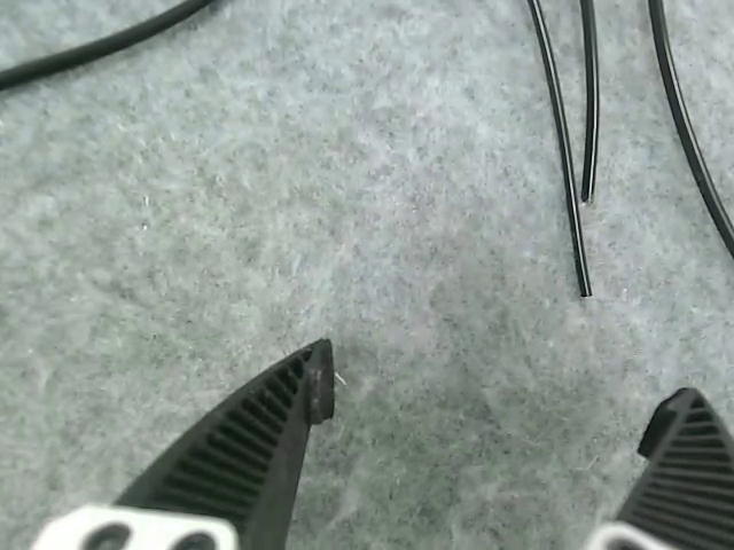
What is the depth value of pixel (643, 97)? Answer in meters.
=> Around 0.205 meters.
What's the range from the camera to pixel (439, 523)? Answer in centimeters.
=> Pixel (439, 523) sits about 14.9 centimeters away.
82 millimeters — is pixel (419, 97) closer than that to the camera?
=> Nope
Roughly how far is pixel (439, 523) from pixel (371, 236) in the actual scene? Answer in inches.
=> Somewhere around 3.4 inches.
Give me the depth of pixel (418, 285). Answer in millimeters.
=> Maybe 159 millimeters.
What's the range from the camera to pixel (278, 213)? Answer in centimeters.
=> Around 14.8 centimeters.
